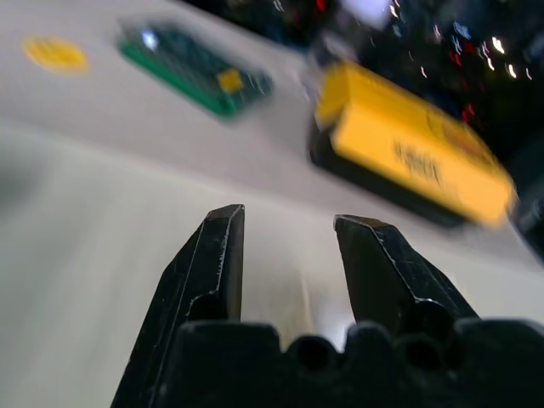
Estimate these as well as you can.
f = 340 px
what depth is the yellow box @ (408, 156) at
about 30.1 cm
Camera-to-point (215, 255) range?
about 7.2 cm
Guess how far point (166, 292) is from the lens.
about 6.5 cm
Range to the green case @ (196, 69)?
about 34.3 cm
Q: distance between the green case @ (196, 69) and the yellow box @ (408, 156)?
about 22.4 cm
